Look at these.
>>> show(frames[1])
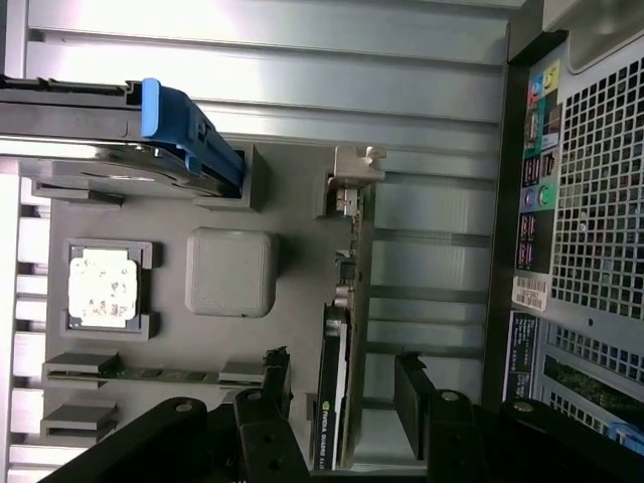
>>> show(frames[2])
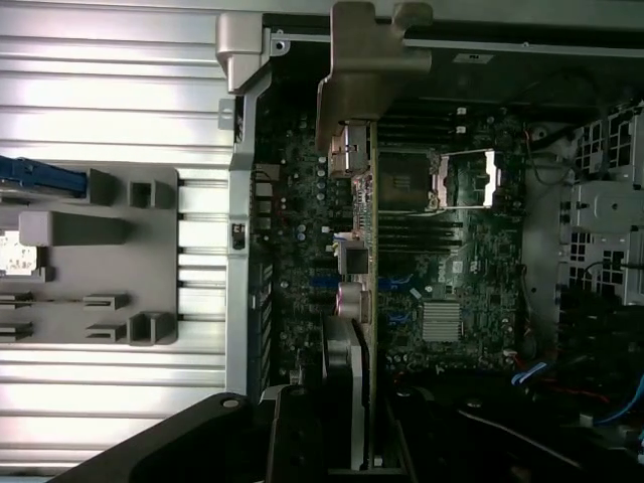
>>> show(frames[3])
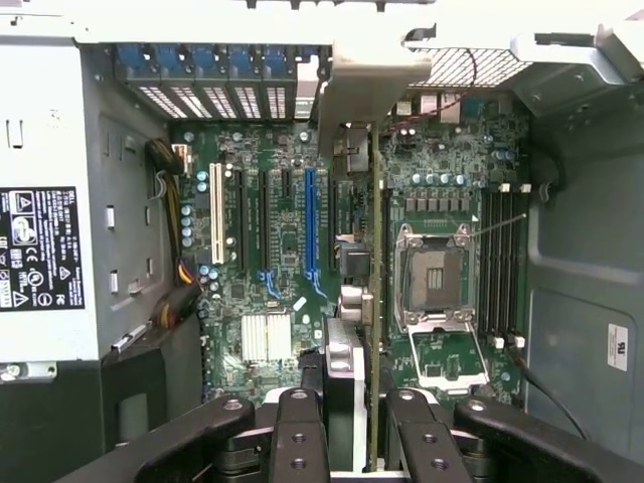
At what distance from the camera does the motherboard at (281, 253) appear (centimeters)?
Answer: 35.7 cm.
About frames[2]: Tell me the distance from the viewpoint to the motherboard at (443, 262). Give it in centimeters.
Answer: 45.3 cm.
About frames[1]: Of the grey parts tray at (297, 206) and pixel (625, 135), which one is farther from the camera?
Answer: The grey parts tray at (297, 206).
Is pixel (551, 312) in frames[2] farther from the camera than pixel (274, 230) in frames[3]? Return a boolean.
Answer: True
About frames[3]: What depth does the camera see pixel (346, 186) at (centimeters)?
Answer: 35.6 cm.
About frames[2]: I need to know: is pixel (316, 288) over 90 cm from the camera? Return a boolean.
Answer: False
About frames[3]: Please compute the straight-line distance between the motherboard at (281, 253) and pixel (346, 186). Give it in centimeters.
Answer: 8.4 cm.
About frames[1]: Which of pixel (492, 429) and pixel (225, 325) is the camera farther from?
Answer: Pixel (225, 325).
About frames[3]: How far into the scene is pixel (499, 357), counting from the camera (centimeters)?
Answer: 38.2 cm.
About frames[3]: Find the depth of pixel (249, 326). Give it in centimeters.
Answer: 35.7 cm.
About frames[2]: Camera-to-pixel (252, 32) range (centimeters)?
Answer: 29.4 cm.
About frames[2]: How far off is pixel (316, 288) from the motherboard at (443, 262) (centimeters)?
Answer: 14.8 cm.
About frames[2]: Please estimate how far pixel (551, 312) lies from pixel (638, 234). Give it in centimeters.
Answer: 13.2 cm.
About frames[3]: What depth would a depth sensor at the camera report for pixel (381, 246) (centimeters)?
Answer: 36.3 cm.
